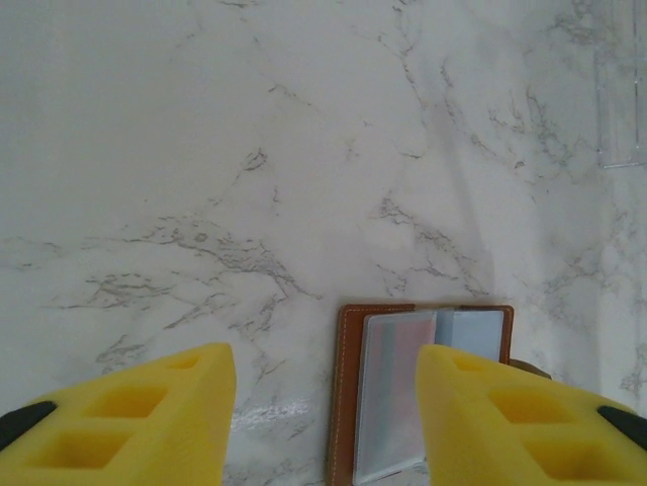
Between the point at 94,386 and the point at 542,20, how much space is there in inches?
15.52

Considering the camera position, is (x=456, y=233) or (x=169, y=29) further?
(x=456, y=233)

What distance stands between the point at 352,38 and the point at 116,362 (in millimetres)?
198

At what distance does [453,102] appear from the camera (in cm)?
26.5

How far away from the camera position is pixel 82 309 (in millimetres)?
151

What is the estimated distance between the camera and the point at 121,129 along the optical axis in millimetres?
156

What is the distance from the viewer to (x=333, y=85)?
8.32 inches

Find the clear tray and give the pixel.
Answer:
(620,96)

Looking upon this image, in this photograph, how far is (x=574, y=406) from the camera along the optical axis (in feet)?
0.207

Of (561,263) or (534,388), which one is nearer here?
(534,388)

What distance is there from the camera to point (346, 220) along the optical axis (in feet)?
0.720

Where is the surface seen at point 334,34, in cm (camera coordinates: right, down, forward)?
(0.6, -11.0, 21.0)

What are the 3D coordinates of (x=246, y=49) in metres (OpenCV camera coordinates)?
(-0.035, -0.090, 0.184)

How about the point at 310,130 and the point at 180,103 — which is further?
the point at 310,130

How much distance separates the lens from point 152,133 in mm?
163

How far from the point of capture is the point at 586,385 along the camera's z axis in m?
0.393

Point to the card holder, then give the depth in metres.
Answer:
(352,405), 0.216 metres

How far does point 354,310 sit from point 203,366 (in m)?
0.147

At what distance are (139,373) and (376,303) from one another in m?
0.174
